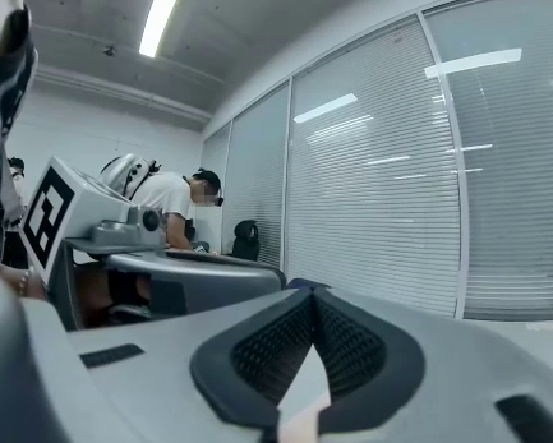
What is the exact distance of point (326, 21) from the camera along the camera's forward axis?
1045 millimetres

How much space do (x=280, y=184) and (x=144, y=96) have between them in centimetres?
246.6

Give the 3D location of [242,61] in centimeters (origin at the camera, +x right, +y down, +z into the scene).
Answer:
(-59.2, -224.4, 220.3)

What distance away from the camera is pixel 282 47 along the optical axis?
4.870 feet

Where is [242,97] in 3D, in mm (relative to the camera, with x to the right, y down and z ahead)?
(-468, -1472, 2038)

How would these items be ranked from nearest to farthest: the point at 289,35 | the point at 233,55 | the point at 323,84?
1. the point at 323,84
2. the point at 289,35
3. the point at 233,55

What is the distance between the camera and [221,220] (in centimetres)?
222.4

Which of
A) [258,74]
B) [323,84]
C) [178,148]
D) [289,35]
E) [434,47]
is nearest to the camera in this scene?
[434,47]

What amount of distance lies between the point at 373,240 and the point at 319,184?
47.1 cm

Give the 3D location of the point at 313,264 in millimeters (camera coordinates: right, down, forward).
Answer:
(222, 272, 1166)

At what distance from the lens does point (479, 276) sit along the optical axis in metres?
0.492

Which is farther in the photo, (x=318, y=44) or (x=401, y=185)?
(x=318, y=44)

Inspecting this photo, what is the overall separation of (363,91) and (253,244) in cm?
124.3

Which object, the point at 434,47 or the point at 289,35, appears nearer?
the point at 434,47

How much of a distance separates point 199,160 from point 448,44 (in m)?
3.455

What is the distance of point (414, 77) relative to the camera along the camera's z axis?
63.4 cm

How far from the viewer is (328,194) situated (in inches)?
42.42

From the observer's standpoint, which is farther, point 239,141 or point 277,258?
point 239,141

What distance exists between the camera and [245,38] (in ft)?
6.578

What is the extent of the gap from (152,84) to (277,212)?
10.438 ft

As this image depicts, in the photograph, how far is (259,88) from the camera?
5.695 feet

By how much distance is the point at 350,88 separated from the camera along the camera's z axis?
0.935 metres

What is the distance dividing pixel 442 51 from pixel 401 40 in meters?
0.279
